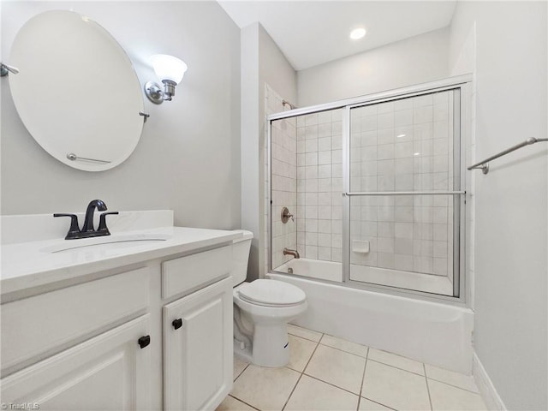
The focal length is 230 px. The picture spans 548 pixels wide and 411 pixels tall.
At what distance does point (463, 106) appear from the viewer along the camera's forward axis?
143 cm

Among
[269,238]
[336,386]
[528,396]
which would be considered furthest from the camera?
[269,238]

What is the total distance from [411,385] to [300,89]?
9.16ft

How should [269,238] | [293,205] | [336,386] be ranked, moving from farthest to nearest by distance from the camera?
[293,205] > [269,238] > [336,386]

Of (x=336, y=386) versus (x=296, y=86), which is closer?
(x=336, y=386)

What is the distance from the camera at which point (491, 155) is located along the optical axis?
113cm

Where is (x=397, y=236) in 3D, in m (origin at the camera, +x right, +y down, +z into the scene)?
(1.12, 0.28, 2.08)

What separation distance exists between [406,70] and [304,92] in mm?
1031

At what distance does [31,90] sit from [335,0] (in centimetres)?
198

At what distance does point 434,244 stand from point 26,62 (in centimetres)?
261

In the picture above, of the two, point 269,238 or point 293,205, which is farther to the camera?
point 293,205

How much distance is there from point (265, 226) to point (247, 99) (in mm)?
1117

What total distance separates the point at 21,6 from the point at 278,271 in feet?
6.75

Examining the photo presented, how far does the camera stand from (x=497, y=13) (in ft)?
3.51

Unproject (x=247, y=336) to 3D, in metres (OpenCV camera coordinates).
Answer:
(-0.17, 0.87, 1.51)

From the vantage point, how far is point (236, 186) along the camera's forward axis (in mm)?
1961

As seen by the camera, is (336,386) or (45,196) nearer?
(45,196)

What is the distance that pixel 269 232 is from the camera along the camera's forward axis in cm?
208

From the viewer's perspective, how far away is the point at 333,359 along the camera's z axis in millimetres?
1463

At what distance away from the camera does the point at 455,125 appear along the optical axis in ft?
4.92

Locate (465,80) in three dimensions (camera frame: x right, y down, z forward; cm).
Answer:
(117, -76, 140)

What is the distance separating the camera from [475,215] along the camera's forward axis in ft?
4.36

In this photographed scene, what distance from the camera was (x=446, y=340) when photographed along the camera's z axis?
1384mm
